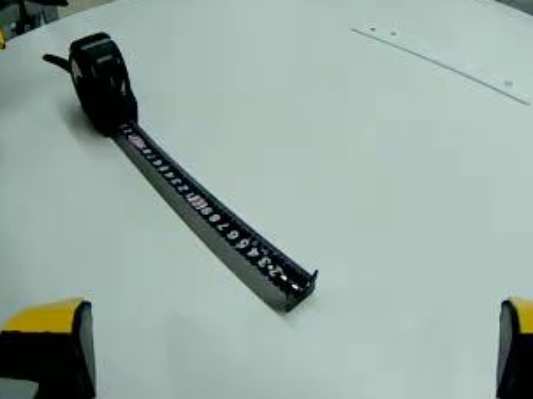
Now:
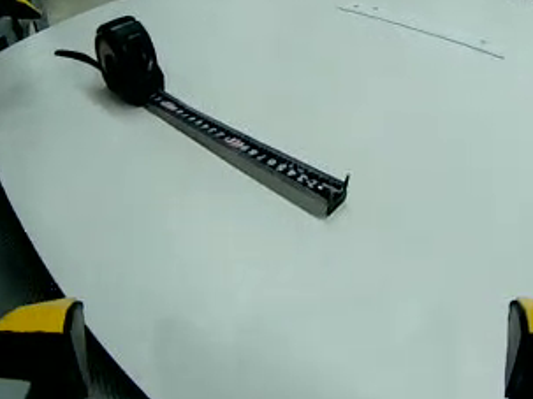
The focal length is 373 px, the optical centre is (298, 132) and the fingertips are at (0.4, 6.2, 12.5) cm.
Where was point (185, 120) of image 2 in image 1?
[151, 162]
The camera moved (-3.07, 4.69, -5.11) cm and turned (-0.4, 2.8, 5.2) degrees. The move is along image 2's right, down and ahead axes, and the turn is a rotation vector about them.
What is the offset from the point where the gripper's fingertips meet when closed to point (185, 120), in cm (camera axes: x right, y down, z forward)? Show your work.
Match in image 1: (151, 162)
Lens distortion: too large to triangulate
Estimated depth ≈ 34.2 cm
Right of the camera ≈ -10.8 cm
Down from the camera ≈ -1.1 cm
Offset = (right, down, depth) − fingertips = (-10.8, -1.1, 34.2) − (0.4, 6.2, 12.5) = (-11.2, -7.3, 21.7) cm
Between the fingers? no
